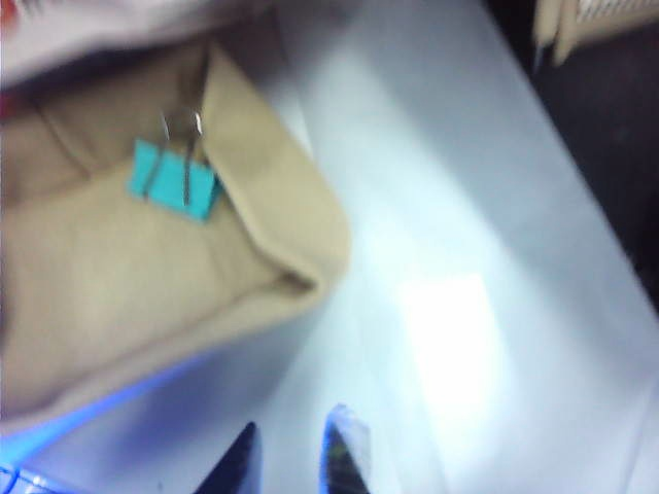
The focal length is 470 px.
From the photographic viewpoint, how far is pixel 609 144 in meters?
0.231

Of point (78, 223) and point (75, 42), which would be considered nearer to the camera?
point (75, 42)

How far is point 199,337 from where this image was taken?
0.534 feet

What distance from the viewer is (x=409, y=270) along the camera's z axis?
189 millimetres

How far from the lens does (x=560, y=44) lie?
0.237 m

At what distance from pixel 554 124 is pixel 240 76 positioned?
0.503 ft

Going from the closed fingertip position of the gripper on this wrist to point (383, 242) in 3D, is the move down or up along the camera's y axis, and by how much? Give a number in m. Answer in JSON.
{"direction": "up", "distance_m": 0.038}

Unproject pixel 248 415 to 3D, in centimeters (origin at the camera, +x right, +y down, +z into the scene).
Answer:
(-3.0, 5.8, 16.1)

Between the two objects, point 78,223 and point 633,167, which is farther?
point 633,167

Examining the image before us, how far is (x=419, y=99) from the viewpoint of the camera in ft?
0.755

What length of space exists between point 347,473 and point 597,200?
0.187 meters

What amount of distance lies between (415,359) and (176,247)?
0.099m

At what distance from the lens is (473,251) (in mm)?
195

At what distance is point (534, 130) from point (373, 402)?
6.01 inches

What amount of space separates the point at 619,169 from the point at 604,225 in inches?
1.47

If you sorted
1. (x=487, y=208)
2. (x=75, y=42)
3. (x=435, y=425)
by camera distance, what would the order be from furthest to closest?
(x=487, y=208), (x=435, y=425), (x=75, y=42)

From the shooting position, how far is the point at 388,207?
0.202m

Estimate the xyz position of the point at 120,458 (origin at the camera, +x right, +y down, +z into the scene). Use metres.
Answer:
(-0.069, 0.069, 0.151)

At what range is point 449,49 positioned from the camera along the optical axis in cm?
24.7

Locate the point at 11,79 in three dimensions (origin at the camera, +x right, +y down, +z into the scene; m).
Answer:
(-0.095, -0.049, 0.138)

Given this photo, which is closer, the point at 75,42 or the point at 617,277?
the point at 75,42

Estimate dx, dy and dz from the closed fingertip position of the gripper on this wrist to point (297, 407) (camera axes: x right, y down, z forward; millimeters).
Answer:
(-4, 19, 67)

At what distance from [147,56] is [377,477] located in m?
0.170

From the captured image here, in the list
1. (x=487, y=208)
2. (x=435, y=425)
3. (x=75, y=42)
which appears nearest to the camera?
(x=75, y=42)

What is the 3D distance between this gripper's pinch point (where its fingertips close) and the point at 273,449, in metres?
0.069

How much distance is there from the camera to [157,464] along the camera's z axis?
0.498 feet

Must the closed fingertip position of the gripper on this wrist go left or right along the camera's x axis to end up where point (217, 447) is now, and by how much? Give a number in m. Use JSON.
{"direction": "left", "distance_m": 0.030}
